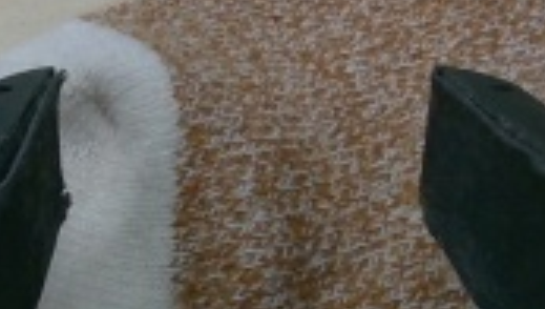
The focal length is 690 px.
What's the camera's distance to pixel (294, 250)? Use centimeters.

~12.8 centimeters

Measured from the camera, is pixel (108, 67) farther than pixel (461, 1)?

no

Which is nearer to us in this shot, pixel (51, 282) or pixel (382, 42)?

pixel (51, 282)

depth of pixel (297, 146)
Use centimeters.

~13.5 centimeters

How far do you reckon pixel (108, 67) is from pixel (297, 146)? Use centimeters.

~4.0 centimeters

